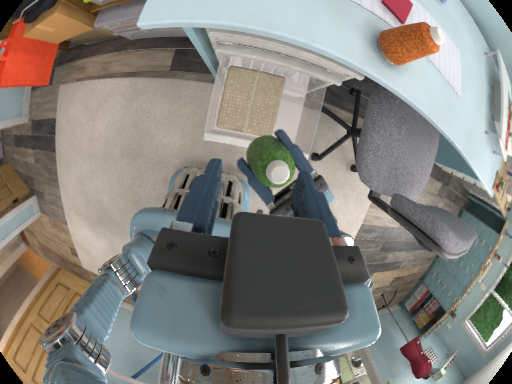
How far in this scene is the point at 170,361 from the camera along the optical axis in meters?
0.277

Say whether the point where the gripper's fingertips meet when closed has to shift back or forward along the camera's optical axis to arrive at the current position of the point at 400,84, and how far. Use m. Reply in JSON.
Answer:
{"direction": "forward", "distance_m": 0.044}

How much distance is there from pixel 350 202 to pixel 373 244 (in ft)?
2.000

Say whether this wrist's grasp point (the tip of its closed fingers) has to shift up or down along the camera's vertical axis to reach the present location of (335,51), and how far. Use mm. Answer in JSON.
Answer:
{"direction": "up", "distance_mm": 186}

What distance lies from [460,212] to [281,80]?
10.455 feet

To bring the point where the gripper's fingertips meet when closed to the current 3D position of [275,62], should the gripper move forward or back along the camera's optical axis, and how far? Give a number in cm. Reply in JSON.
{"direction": "forward", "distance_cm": 21.9}

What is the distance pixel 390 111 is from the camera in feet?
1.376

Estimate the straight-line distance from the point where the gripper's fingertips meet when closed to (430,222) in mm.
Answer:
375

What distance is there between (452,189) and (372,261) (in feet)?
4.756

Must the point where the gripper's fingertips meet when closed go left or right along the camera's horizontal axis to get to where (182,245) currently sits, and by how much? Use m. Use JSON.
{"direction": "left", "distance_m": 0.032}

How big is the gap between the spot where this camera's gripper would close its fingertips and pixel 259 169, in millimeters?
46

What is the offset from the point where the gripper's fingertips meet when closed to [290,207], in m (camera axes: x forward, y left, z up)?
(0.101, -0.047, -0.035)

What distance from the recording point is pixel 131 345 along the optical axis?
106.0 centimetres

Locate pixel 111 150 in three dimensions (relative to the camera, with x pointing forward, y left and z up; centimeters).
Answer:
(89.5, 93.6, 26.9)

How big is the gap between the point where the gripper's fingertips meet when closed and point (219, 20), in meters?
0.219

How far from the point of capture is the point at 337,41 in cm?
17.8

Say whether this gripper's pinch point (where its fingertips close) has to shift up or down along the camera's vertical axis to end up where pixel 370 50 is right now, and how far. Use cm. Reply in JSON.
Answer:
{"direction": "up", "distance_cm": 20.8}

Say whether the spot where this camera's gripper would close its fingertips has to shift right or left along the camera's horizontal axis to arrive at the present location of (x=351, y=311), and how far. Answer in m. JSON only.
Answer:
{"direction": "right", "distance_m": 0.033}

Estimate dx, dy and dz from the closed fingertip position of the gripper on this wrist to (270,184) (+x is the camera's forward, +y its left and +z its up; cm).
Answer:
(5.1, -1.4, -0.4)

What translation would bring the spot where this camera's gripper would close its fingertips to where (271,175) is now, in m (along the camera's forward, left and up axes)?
(0.031, -0.014, 0.005)
